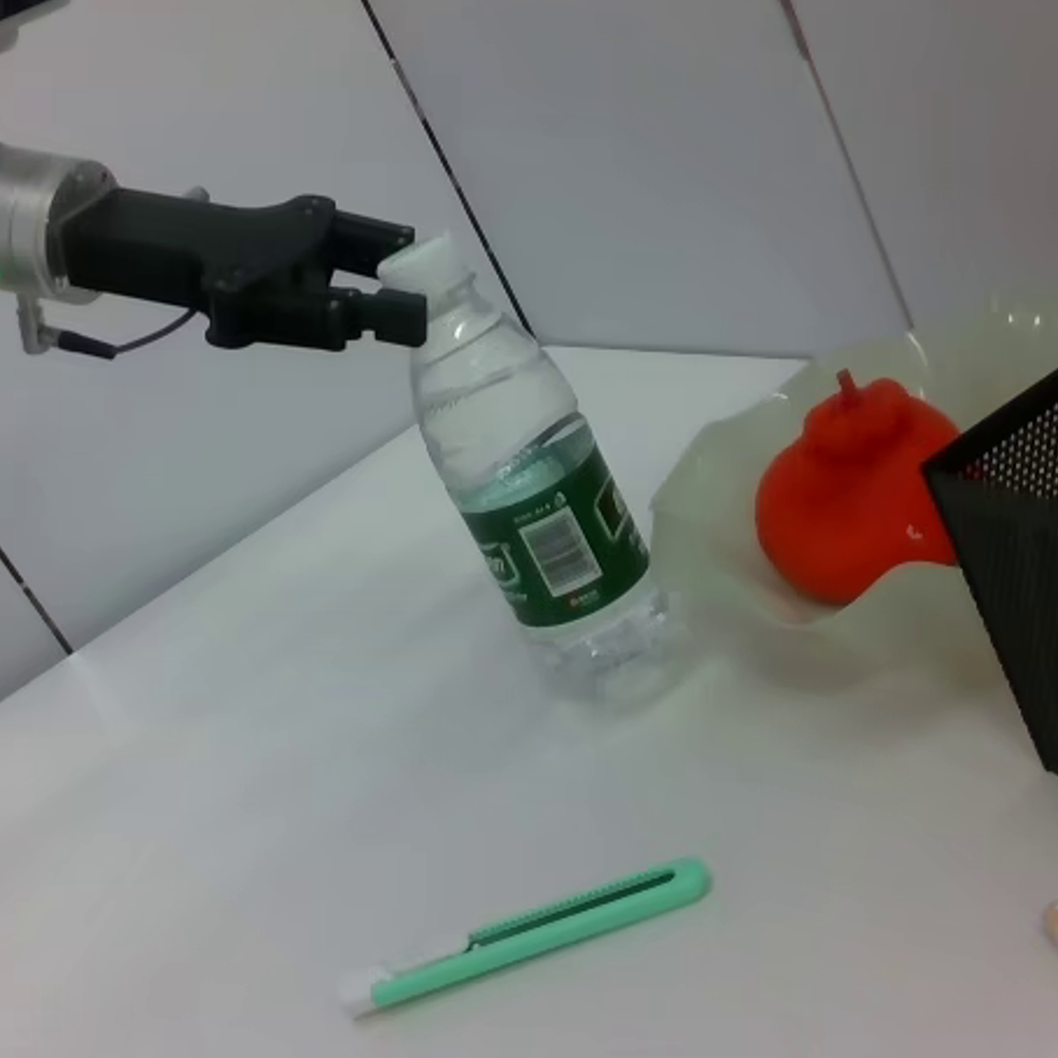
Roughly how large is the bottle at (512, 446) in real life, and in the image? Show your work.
True span ~ 19.5 cm
Opposite edges: (413, 247), (638, 697)
Span in the image = sqrt((638 - 413)**2 + (697 - 247)**2) = 503 px
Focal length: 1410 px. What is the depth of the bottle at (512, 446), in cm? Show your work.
Depth = focal length * true span / span in the image = 1410 * 19.5 / 503 = 54.7 cm
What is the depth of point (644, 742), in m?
0.54
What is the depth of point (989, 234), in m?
0.62
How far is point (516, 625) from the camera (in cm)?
67.1
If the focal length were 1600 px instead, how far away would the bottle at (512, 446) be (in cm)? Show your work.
Depth = focal length * true span / span in the image = 1600 * 19.5 / 503 = 62.0 cm
